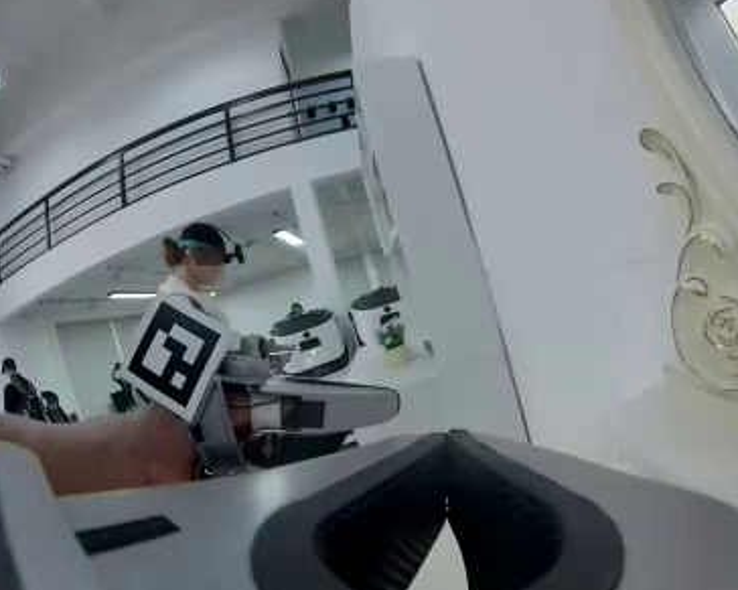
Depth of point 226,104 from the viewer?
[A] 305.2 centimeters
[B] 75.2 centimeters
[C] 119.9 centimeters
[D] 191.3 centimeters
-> [A] 305.2 centimeters
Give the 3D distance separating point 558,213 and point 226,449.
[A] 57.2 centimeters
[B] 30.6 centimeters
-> [A] 57.2 centimeters
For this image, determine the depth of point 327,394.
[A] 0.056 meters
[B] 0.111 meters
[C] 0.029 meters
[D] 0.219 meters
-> [D] 0.219 meters
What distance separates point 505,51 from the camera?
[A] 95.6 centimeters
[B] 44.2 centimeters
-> [B] 44.2 centimeters
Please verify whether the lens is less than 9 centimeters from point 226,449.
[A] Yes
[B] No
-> [B] No
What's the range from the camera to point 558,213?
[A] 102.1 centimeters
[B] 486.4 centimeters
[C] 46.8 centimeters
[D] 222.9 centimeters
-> [C] 46.8 centimeters
